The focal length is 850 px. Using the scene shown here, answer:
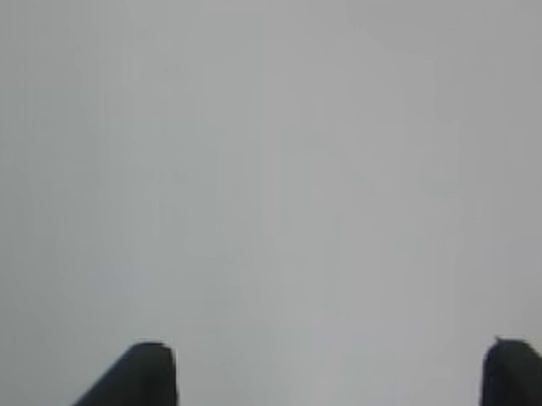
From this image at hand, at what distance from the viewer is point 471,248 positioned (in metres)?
0.30

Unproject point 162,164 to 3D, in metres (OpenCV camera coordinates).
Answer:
(-0.039, -0.014, 0.313)

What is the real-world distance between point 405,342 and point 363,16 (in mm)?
140

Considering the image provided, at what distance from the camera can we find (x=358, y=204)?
305 mm

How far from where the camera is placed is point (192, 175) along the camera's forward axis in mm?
311

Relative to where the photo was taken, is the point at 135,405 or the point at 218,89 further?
the point at 218,89

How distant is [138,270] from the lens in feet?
0.96

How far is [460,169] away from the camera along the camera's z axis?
312mm

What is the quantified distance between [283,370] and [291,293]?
0.087ft

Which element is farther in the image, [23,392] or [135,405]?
[23,392]

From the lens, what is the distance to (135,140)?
318mm

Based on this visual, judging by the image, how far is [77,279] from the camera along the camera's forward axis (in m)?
0.29

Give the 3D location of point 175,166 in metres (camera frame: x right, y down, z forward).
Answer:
(-0.035, -0.013, 0.312)

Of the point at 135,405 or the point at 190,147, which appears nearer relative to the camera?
the point at 135,405

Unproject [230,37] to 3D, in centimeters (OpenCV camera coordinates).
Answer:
(-1.6, -6.6, 34.2)

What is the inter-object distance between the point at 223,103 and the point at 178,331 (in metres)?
0.09

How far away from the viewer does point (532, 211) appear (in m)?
0.30

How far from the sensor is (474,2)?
0.35 meters

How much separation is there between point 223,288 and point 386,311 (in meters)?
0.06

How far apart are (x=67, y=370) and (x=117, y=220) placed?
0.05 m

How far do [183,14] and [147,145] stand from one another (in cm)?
6.4
